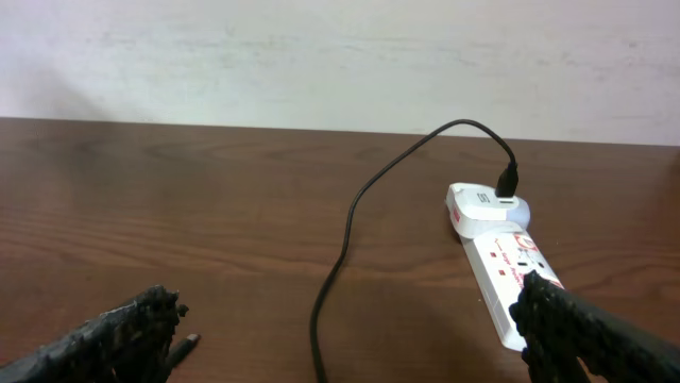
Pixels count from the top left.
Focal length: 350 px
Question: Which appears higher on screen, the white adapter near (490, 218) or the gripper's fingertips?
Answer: The white adapter near (490, 218) is higher in the shot.

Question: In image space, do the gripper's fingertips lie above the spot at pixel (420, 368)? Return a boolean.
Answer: True.

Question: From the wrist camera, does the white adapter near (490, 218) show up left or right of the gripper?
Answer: Easy: right.

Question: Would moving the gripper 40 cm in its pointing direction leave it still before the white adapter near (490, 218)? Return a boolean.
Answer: false

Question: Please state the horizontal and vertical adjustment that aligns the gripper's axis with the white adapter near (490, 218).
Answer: Move 14.9 cm to the right and 9.4 cm down.

